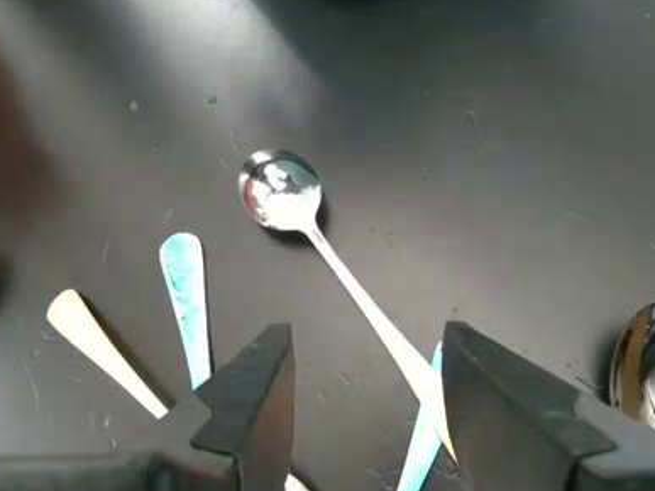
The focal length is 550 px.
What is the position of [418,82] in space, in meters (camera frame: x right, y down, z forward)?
(0.043, -0.077, 0.263)

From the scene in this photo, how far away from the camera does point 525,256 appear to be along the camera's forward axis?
22.3 cm

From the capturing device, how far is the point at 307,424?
0.706 feet

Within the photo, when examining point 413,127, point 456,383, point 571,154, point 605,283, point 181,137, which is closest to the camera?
point 456,383

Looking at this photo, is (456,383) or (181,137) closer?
(456,383)

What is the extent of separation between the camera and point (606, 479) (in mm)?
56

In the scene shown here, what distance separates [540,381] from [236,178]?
20.6 cm

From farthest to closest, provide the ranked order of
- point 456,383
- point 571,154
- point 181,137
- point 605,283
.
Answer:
point 181,137 > point 571,154 > point 605,283 > point 456,383

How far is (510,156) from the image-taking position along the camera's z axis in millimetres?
240

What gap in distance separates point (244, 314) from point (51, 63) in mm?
203

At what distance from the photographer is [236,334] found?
235 mm

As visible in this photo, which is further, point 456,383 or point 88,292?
point 88,292

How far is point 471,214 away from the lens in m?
0.234

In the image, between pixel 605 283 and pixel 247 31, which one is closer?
pixel 605 283

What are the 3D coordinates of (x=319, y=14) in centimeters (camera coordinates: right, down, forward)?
(-0.5, -12.1, 29.1)

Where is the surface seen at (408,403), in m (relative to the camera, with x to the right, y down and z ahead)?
(0.031, 0.061, 0.210)

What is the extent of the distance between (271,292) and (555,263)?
0.117 m

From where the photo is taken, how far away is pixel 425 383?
209mm

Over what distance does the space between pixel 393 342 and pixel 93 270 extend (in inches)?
5.85

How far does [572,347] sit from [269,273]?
12.5cm

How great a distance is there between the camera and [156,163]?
27.8 cm

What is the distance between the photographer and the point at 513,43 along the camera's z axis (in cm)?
26.1
